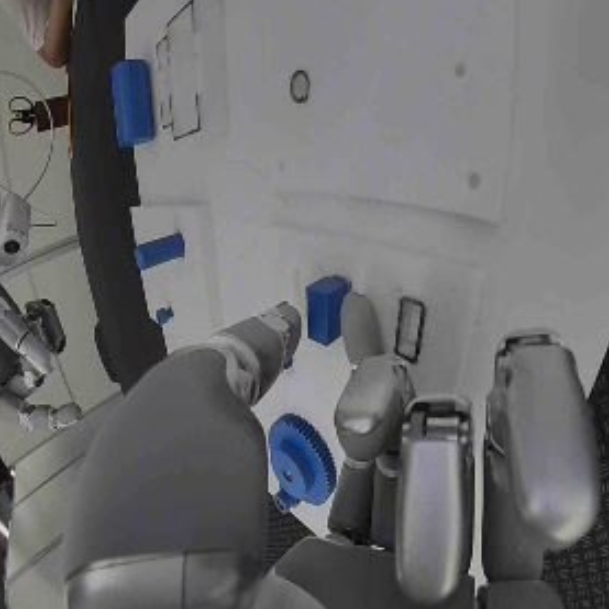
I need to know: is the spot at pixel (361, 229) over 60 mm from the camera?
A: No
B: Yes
B
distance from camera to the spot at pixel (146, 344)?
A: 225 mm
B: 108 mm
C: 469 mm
C
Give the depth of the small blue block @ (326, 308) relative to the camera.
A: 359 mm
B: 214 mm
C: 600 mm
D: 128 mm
D
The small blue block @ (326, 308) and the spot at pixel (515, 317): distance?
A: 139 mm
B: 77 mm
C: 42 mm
B
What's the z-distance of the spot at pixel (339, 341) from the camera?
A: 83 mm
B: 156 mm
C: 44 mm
B
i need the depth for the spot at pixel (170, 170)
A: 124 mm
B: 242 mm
B
